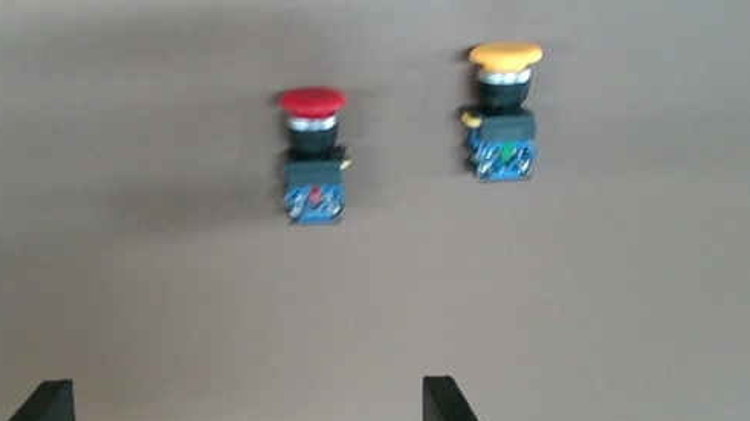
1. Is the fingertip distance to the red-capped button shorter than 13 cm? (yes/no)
no
